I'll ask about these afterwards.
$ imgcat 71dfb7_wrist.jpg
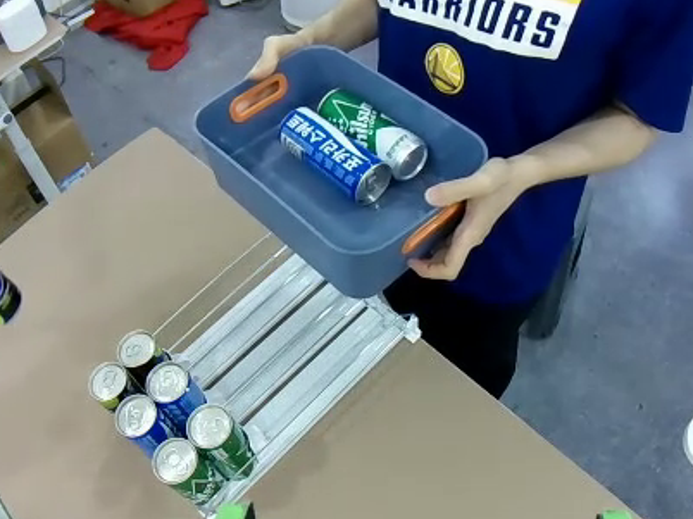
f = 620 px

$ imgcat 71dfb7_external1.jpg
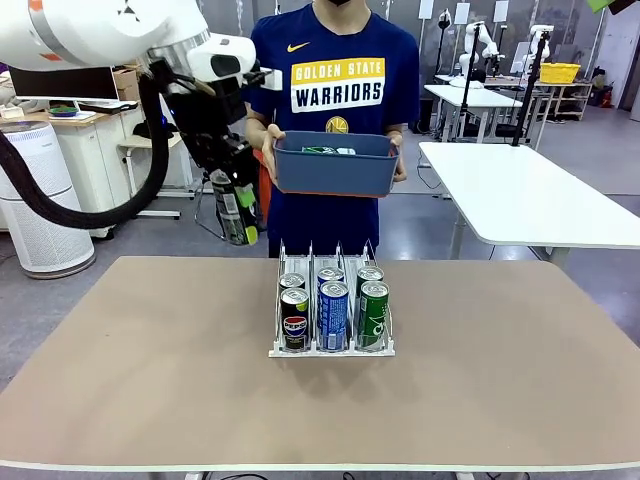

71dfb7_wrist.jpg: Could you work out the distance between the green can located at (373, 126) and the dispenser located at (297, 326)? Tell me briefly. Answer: That's roughly 32.3 centimetres.
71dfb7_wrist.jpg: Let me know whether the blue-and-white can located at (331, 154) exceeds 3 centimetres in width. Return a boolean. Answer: True
